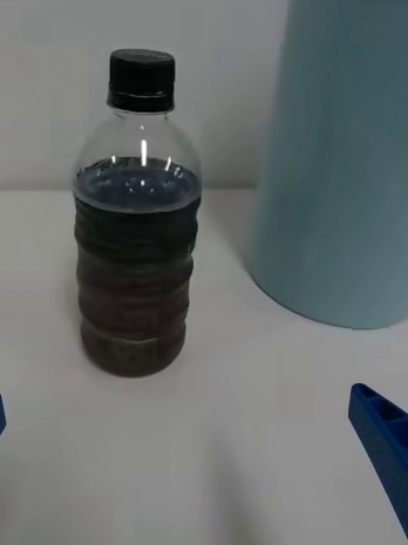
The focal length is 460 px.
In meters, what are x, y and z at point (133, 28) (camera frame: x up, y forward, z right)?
(0.219, 0.408, -0.064)

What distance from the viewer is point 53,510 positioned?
20.9cm

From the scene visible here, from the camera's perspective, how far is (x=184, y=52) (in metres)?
0.426

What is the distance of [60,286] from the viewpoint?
1.157ft

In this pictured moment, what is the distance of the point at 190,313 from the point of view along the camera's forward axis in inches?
13.42

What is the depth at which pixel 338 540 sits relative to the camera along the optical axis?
213mm

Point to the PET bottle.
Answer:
[136,213]

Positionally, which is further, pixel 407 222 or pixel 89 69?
pixel 89 69

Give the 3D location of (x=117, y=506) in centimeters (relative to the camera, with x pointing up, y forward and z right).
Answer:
(-11.1, 21.5, -4.1)

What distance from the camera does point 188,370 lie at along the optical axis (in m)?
0.294

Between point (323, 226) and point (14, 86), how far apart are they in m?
0.313

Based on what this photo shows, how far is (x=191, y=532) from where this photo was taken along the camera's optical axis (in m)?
0.209

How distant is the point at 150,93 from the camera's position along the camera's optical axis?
0.672ft

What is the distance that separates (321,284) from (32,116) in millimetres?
315

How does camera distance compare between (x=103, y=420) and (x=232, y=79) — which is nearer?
(x=103, y=420)

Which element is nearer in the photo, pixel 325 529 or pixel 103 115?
pixel 325 529

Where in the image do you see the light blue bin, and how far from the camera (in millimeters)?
[365, 142], 266 millimeters

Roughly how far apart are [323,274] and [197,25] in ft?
0.850

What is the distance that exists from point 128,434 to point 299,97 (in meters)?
0.222
